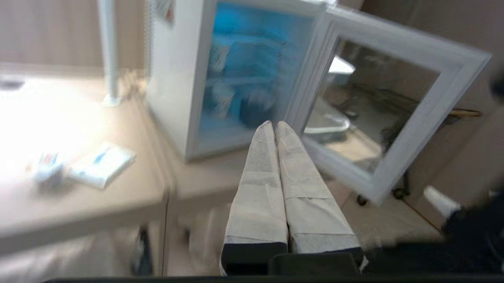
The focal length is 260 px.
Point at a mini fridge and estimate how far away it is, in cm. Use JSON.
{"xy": [305, 63], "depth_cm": 75.7}
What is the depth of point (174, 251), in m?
1.02
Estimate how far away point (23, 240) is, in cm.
49.7
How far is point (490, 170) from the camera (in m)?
1.60
